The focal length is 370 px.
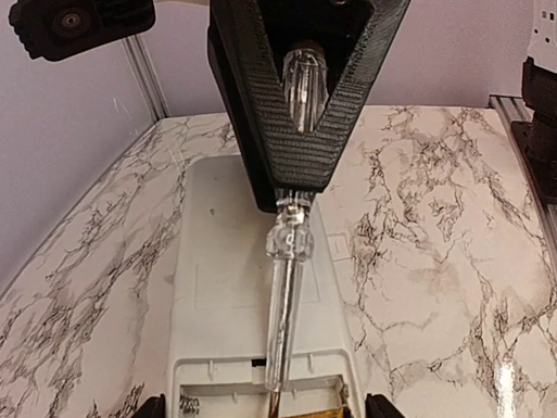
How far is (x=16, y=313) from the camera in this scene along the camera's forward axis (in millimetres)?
404

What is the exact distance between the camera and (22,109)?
19.59 inches

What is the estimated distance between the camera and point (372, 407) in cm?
8.0

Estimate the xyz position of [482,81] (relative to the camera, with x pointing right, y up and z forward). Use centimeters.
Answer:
(38.2, 24.0, 58.9)

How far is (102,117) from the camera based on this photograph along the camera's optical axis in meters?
0.676

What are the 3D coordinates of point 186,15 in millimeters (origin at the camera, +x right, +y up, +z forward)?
(-186, 402, 673)

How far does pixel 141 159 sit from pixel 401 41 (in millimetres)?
526

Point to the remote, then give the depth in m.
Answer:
[224,273], 0.115 m

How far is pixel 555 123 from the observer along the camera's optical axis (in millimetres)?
365

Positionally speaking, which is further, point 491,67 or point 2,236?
point 491,67

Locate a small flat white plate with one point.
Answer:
(340, 245)

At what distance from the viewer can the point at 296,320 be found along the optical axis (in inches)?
4.05

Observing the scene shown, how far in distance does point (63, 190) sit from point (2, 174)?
0.434 ft

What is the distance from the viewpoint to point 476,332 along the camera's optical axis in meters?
0.279

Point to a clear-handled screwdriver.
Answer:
[283, 305]

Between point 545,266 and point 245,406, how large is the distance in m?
0.359

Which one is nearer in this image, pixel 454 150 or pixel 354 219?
pixel 354 219

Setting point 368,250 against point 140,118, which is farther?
point 140,118

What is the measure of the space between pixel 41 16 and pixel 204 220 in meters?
0.100

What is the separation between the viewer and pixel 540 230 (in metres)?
0.345
